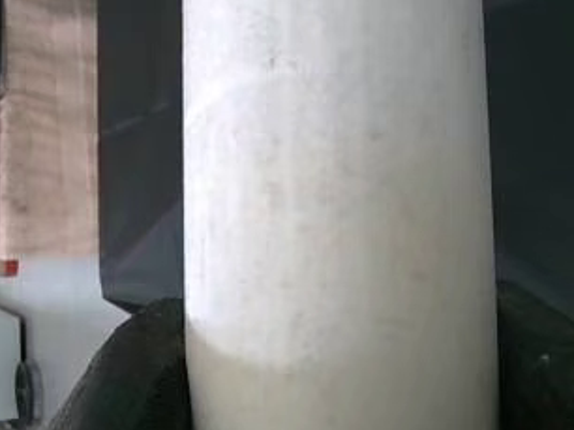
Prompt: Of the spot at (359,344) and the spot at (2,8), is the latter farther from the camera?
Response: Yes.

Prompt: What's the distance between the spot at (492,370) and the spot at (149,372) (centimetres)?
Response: 3.4 centimetres.

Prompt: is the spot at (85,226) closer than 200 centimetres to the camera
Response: Yes.

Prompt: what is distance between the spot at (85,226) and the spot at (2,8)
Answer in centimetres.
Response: 30.8 centimetres.

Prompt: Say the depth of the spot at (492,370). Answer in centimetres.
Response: 7.6 centimetres.

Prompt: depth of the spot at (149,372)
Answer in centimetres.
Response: 7.4 centimetres.

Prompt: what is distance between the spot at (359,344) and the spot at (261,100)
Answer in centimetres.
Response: 2.5 centimetres.

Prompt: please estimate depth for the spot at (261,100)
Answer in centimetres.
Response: 7.4 centimetres.

